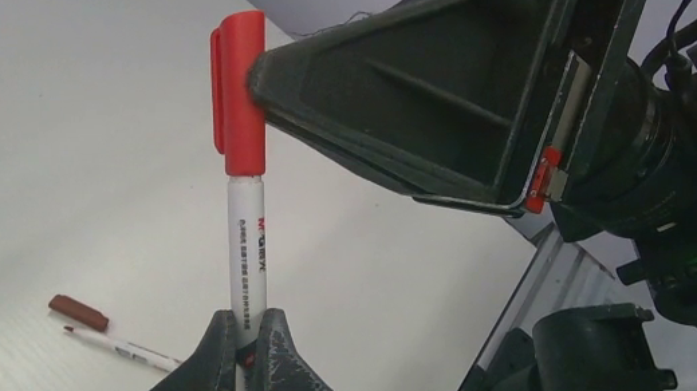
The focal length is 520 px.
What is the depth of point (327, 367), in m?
0.424
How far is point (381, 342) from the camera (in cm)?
45.9
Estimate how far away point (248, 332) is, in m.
0.131
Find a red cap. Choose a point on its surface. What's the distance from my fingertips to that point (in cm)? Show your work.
Where the fingertips would meet: pixel (252, 321), depth ≈ 14.8 cm
Red cap: pixel (237, 42), depth ≈ 13.2 cm
Forward = object depth - fingertip depth = 13.2 - 14.8 = -1.6 cm
Right of the fingertips ≈ -0.3 cm
Down from the fingertips ≈ -7.3 cm
Straight-line distance = √(forward² + right² + down²) = √((-1.6)² + (-0.3)² + (-7.3)²) = 7.5 cm
